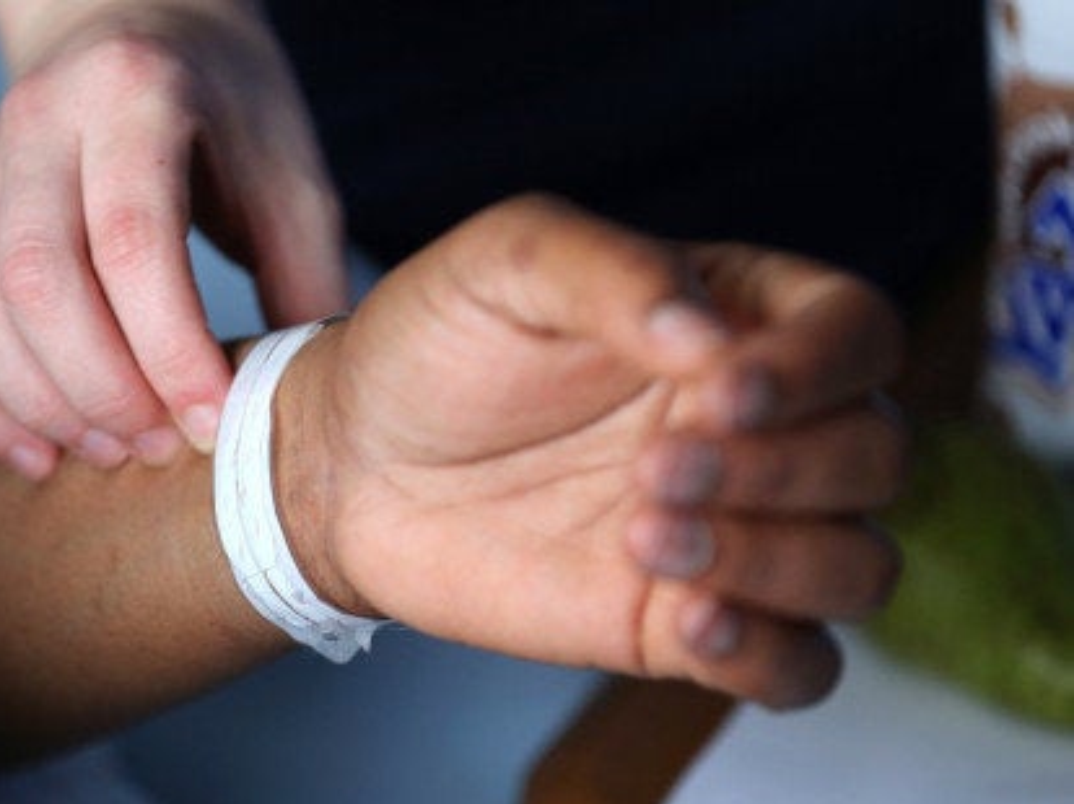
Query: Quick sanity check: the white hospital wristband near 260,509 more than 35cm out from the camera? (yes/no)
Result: Yes.
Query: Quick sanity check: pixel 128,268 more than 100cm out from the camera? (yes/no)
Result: No.
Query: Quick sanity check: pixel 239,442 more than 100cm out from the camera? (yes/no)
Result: No.
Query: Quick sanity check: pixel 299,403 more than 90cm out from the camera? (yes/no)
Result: No.
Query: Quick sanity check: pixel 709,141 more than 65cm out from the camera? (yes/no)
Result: Yes.
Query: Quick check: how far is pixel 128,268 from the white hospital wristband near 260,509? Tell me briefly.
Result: Going straight from pixel 128,268 to the white hospital wristband near 260,509 covers 0.060m.
